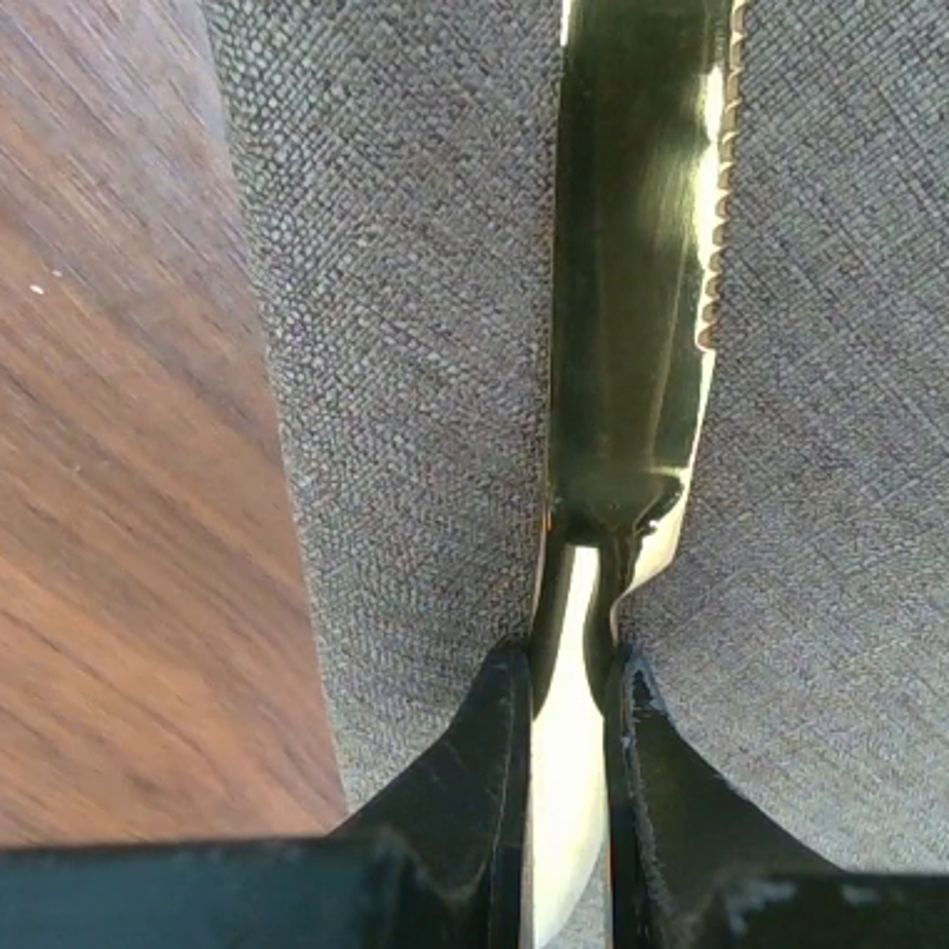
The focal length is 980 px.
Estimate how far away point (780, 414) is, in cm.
12.4
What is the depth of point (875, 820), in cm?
18.3
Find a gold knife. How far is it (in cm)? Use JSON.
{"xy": [651, 23], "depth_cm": 9.4}
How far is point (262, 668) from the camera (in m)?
0.160
